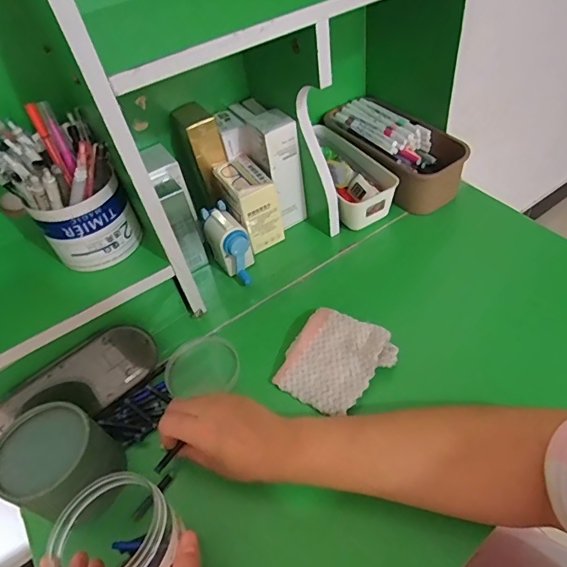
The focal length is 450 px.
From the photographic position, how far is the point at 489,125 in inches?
61.41

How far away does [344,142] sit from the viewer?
0.68 metres

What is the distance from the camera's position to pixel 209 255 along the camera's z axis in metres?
0.63

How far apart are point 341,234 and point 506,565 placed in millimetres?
444

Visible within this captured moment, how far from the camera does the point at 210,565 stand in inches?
16.95

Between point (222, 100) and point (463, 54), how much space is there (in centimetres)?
107.9

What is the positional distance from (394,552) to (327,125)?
0.59 meters

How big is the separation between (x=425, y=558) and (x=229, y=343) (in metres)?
0.30

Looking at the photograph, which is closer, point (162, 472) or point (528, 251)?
point (162, 472)

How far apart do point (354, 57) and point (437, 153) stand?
0.687 feet

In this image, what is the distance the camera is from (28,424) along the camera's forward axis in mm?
418

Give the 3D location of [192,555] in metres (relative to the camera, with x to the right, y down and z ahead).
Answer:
(-0.067, 0.203, 0.348)

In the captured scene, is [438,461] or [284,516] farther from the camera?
[284,516]

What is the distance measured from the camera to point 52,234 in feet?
1.57

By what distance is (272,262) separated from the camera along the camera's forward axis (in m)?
0.64

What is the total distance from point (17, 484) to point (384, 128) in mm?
622

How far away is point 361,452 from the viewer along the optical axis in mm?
392

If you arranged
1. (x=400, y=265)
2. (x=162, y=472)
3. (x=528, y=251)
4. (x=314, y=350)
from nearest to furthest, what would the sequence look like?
(x=162, y=472)
(x=314, y=350)
(x=528, y=251)
(x=400, y=265)

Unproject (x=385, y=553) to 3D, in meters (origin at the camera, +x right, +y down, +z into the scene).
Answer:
(0.101, 0.265, 0.445)

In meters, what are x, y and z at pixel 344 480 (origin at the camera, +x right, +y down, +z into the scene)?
(0.054, 0.171, 0.394)

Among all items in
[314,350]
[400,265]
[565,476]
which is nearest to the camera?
[565,476]

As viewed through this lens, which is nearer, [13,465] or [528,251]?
[13,465]

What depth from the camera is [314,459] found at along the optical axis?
39.9cm
